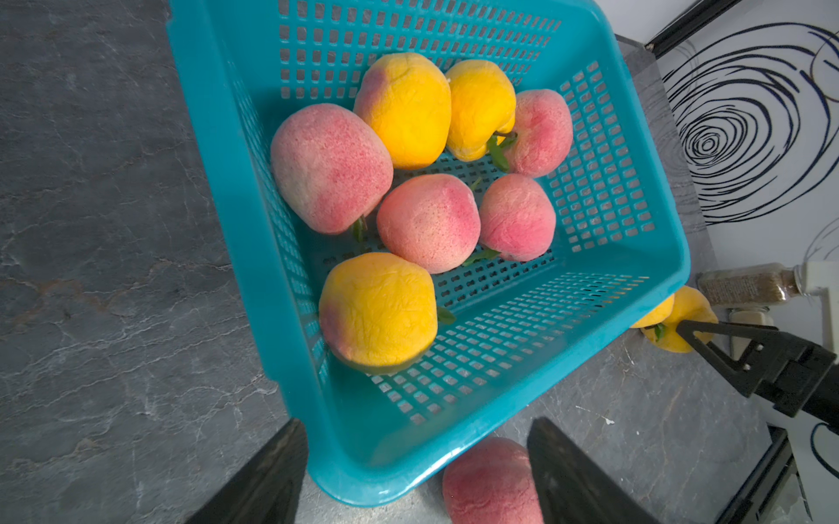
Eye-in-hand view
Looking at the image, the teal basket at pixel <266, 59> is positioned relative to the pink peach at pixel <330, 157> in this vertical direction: up.
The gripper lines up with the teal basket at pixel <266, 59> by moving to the left.
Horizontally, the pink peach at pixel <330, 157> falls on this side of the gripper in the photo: left
